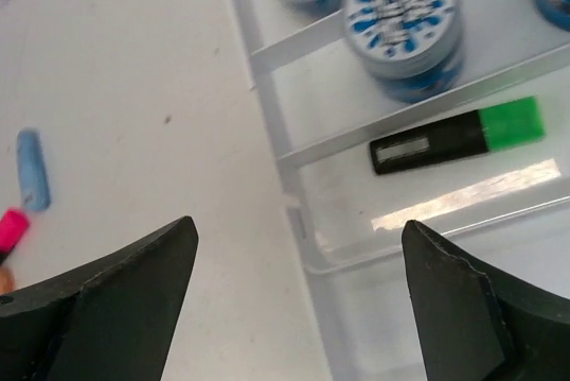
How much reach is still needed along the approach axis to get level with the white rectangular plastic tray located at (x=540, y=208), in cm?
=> approx. 6.4 centimetres
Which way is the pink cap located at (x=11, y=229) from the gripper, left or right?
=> left
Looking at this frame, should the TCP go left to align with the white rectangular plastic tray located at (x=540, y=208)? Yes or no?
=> no
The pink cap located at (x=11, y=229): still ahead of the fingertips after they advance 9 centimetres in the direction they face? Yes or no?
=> yes
